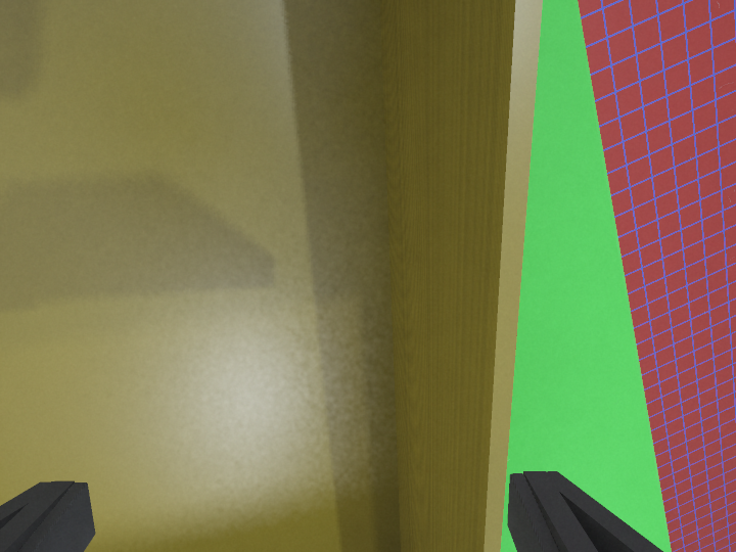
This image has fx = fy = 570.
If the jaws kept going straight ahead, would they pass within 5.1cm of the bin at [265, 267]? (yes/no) yes
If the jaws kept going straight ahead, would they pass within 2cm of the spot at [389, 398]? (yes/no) no
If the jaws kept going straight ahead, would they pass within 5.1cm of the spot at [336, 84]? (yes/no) no
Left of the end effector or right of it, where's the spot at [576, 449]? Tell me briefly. Right, I think.
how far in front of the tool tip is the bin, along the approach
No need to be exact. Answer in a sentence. It's 9cm.
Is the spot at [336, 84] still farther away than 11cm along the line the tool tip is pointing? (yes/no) no
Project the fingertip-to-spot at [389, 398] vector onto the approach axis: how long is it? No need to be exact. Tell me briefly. Estimated 11cm.
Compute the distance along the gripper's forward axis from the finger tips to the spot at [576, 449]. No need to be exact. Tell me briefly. 14cm ahead.
